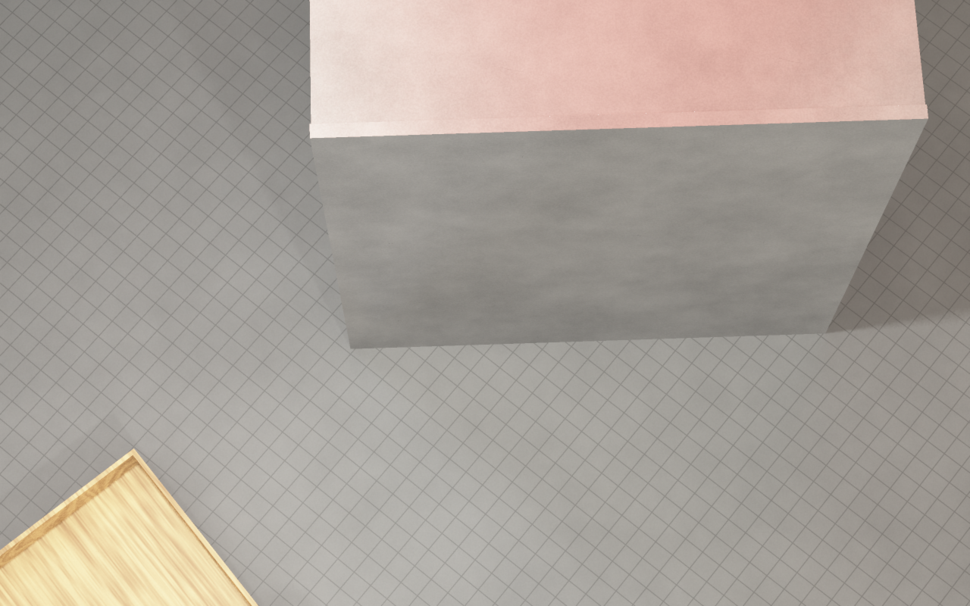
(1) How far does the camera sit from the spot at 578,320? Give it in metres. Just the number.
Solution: 1.146
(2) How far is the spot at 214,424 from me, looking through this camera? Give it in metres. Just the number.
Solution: 1.166
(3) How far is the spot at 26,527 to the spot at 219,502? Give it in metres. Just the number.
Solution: 0.101
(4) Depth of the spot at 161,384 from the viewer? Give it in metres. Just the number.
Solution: 1.173
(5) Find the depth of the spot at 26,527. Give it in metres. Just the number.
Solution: 1.149
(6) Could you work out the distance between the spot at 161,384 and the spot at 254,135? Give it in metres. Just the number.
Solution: 0.150
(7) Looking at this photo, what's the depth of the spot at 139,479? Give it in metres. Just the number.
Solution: 1.154
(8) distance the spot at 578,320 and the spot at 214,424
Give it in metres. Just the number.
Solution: 0.200
